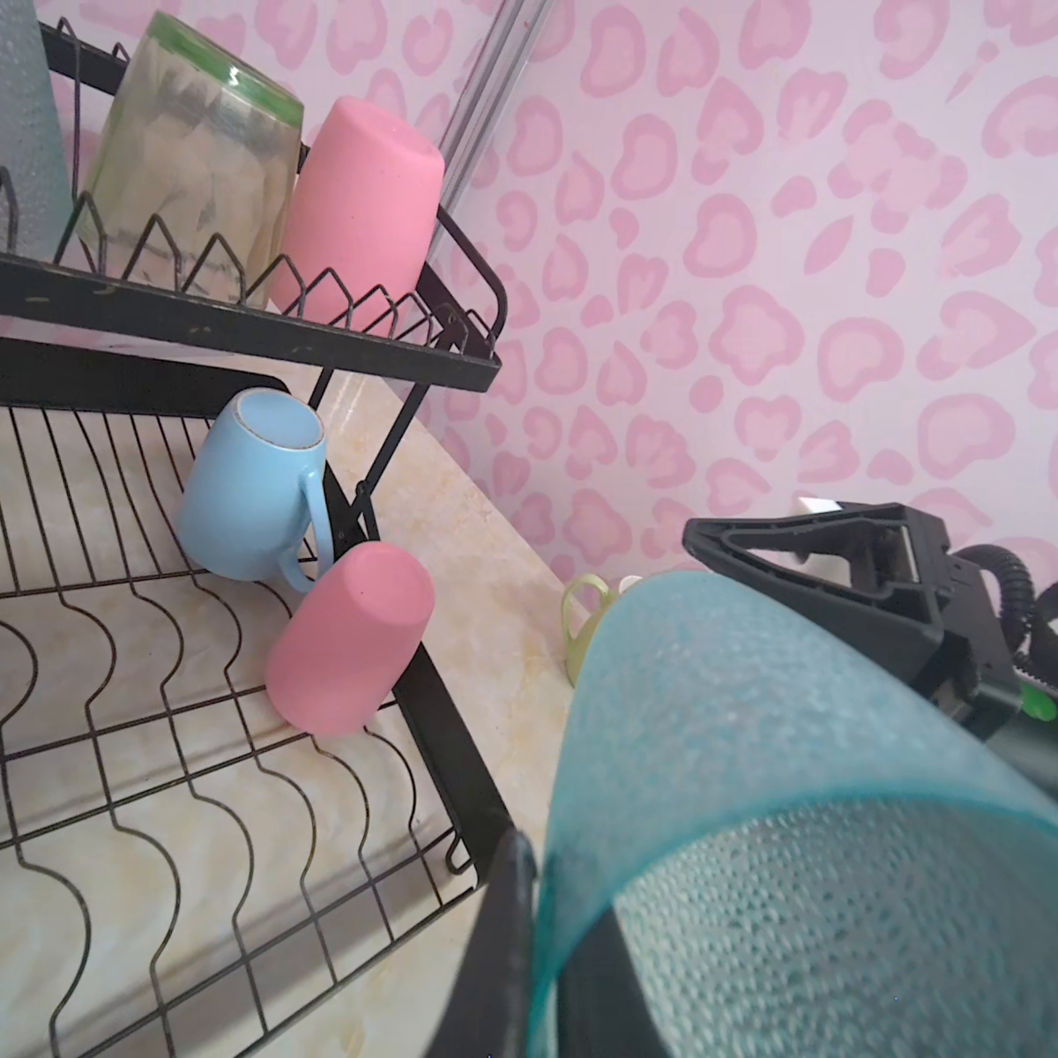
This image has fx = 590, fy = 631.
**Question:** Grasp planning: width of the light blue mug? Use centimeters.
**Answer:** 8 cm

**Question:** Guess the length of the light blue mug. Use centimeters.
**Answer:** 12 cm

**Question:** For the log: distance between the light blue mug seen at (x=255, y=501) and the dish rack seen at (x=61, y=857)? Use centimeters.
**Answer:** 19 cm

